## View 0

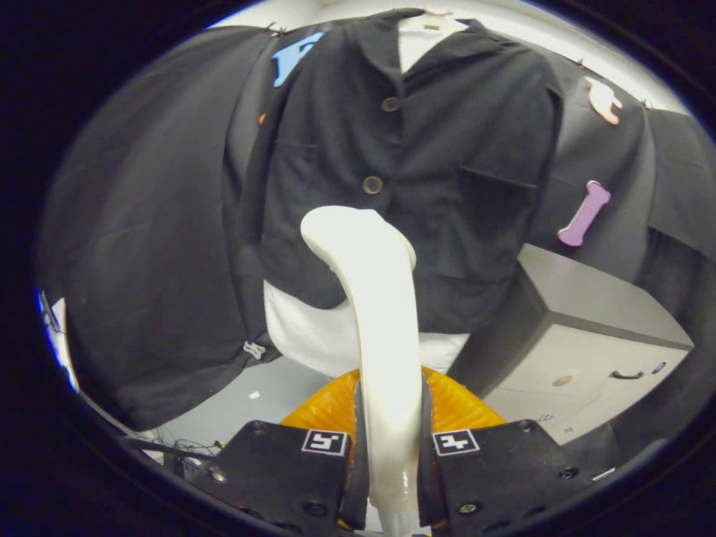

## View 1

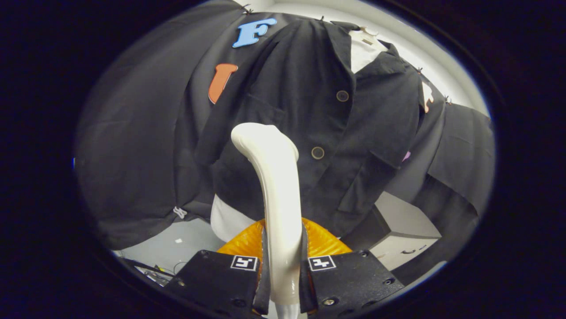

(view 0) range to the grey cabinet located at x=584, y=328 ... 16.7 cm
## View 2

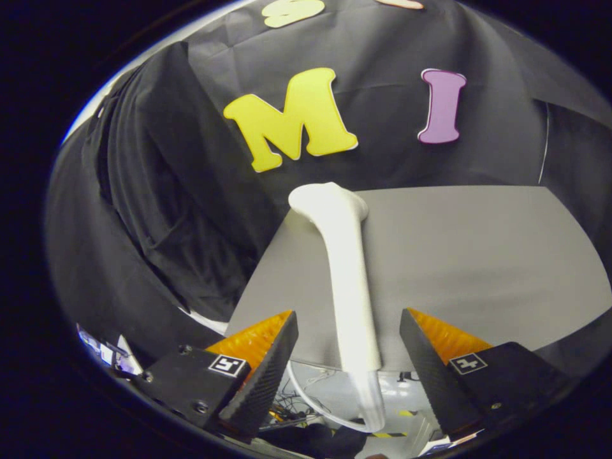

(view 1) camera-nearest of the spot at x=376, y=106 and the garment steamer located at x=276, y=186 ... the garment steamer located at x=276, y=186
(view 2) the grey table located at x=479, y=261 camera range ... 17.1 cm
